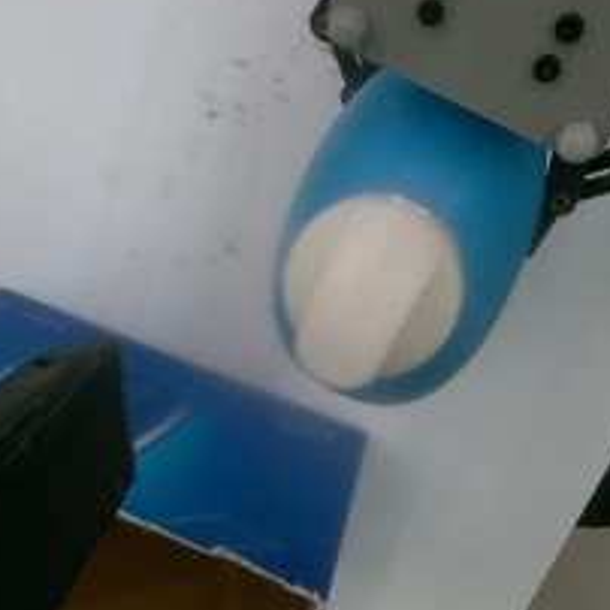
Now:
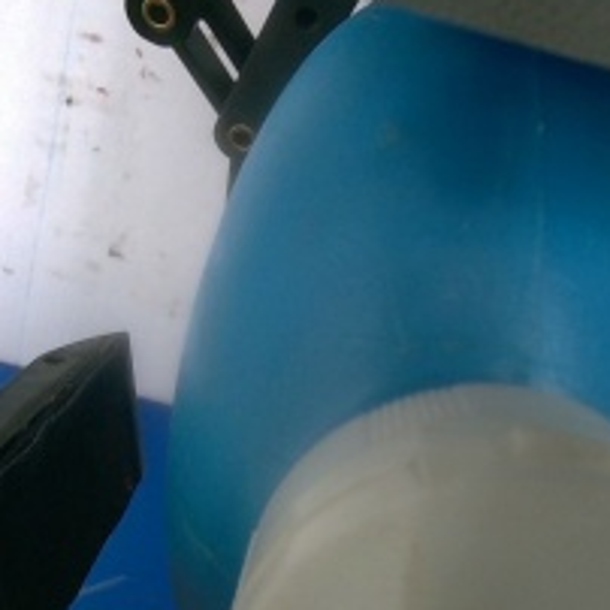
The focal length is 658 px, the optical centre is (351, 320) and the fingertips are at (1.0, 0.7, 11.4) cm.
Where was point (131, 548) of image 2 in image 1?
[228, 489]
